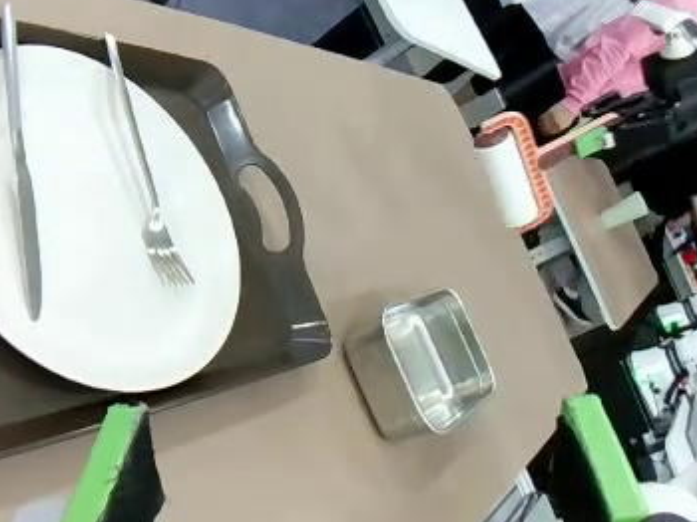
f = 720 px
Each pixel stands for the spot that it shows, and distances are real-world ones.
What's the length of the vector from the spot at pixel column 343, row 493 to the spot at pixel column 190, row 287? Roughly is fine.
21 centimeters
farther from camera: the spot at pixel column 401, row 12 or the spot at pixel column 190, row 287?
the spot at pixel column 401, row 12
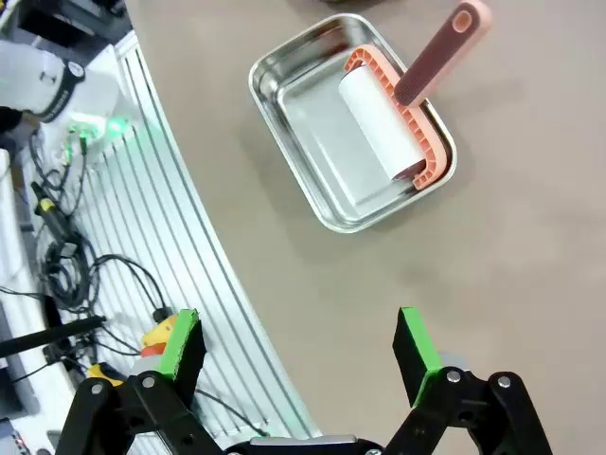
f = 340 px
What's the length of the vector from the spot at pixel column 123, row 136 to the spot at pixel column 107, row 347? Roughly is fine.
42 centimeters
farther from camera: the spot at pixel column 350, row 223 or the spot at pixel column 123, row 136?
the spot at pixel column 123, row 136
